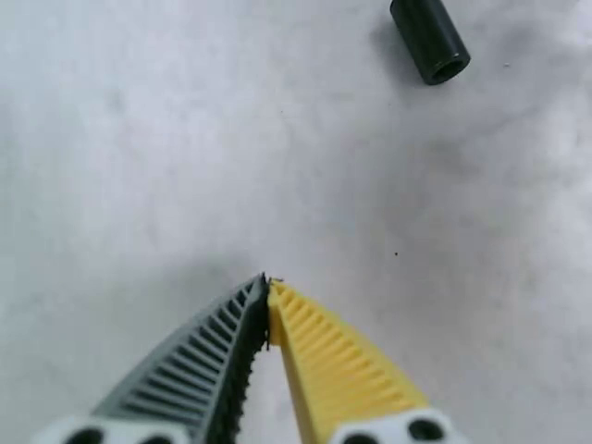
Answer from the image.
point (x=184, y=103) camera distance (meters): 0.166
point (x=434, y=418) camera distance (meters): 0.076
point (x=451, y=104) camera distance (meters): 0.165
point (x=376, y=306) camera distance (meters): 0.147
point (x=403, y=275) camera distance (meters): 0.150
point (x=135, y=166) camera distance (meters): 0.160
